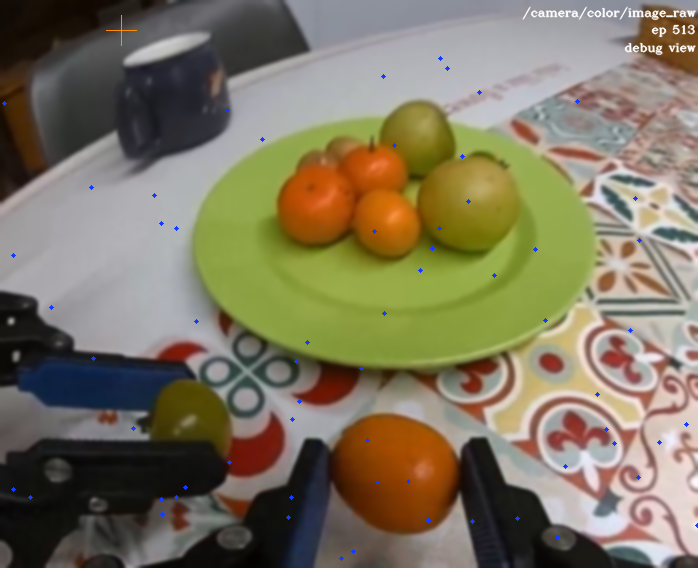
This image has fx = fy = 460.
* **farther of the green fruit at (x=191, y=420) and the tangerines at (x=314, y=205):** The tangerines.
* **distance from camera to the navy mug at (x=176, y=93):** 32.3 centimeters.
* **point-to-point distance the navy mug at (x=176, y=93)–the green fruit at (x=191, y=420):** 29.2 centimeters.
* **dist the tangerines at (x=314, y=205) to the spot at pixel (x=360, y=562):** 16.0 centimeters.
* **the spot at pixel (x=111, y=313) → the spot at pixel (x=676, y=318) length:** 30.9 centimeters.
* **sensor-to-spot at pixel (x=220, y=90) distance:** 35.0 centimeters.
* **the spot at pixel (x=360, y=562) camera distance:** 13.6 centimeters.
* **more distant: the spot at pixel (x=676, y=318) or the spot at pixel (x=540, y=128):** The spot at pixel (x=540, y=128).
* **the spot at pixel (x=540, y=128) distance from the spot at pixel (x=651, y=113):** 18.7 centimeters.
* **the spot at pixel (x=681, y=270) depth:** 22.8 centimeters.
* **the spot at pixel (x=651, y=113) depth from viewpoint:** 41.2 centimeters.
